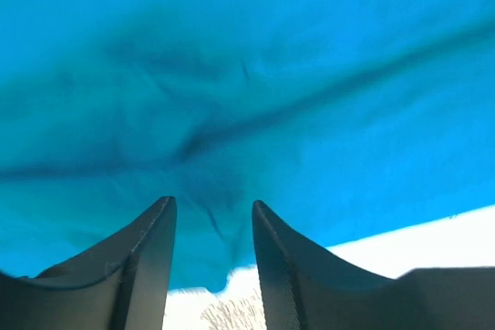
To line up with the cloth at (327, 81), the gripper must shift right.
The fingertips would come level with the cloth after a forward move of 5.3 centimetres.
